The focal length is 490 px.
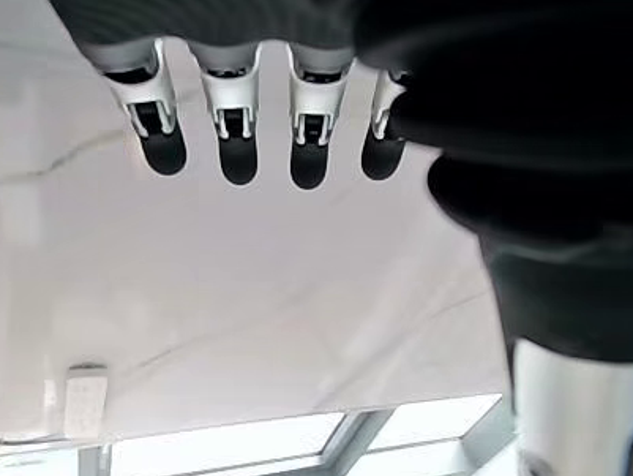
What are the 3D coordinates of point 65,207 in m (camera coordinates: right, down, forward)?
(-0.324, -0.037, 0.643)

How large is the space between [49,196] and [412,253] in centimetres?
60.1

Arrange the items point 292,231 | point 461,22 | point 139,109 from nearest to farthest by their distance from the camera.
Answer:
point 461,22
point 139,109
point 292,231

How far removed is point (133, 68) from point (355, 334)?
96.3 cm

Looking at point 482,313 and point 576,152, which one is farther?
point 482,313

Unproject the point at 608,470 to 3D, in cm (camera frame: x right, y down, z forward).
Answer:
(7.3, 5.8, 12.1)

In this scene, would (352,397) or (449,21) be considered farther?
(352,397)

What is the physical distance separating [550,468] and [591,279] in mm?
74

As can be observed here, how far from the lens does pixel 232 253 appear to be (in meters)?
0.788

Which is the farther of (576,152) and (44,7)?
(44,7)

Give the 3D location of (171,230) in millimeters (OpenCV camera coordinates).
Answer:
(-211, -10, 720)

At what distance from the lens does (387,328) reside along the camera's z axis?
1062mm

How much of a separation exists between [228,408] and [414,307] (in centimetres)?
46.8

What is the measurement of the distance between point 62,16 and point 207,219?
0.645 meters

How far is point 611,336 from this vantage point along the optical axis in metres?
0.082

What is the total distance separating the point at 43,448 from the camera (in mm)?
951

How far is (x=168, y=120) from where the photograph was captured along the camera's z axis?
14.8 centimetres

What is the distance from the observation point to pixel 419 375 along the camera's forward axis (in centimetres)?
124.8

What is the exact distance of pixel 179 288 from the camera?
79.5cm

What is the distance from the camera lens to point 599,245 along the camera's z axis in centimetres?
6.6

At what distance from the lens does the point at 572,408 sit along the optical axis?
0.104 metres

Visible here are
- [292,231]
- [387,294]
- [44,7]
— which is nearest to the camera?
[44,7]

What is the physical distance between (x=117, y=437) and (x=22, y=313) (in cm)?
41.8
